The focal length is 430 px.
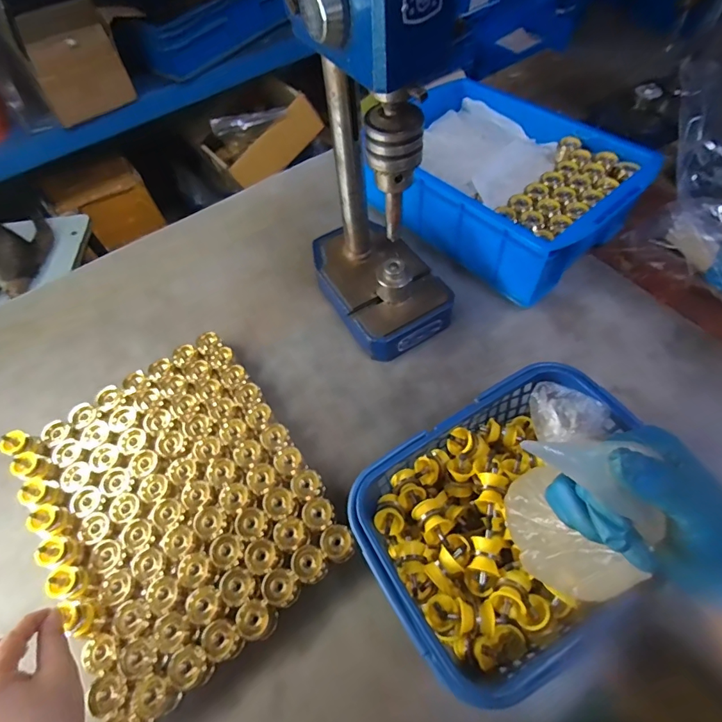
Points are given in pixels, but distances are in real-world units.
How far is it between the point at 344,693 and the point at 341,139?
506mm

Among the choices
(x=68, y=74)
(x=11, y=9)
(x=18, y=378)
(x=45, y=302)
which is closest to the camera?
(x=18, y=378)

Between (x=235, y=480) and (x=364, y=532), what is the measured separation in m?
0.18

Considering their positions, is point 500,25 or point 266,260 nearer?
point 266,260

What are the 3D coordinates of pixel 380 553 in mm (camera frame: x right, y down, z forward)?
(15, 144, 324)

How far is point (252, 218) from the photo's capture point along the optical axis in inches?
26.28

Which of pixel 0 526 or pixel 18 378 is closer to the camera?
pixel 0 526

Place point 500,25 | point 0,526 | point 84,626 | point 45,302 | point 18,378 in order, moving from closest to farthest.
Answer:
point 84,626 → point 0,526 → point 18,378 → point 45,302 → point 500,25

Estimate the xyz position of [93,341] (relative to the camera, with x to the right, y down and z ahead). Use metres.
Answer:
(-0.349, -0.026, 0.561)

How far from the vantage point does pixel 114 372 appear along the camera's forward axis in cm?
53.7

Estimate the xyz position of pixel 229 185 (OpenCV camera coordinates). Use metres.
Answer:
(-0.444, -0.590, 1.442)

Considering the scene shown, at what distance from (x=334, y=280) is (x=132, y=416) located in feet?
0.94

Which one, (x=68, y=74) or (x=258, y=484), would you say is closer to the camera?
(x=258, y=484)

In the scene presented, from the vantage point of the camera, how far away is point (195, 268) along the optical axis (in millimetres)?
620

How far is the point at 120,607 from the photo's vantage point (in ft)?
1.29

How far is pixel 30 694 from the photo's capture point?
0.29m

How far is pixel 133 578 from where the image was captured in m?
0.41

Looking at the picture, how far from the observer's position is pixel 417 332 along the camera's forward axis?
0.53 meters

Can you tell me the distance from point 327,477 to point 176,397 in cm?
20.0

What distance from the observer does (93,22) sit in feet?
2.78

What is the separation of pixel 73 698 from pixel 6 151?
112.1 cm

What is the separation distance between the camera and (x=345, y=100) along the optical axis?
39.8cm

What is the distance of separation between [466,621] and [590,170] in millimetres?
546
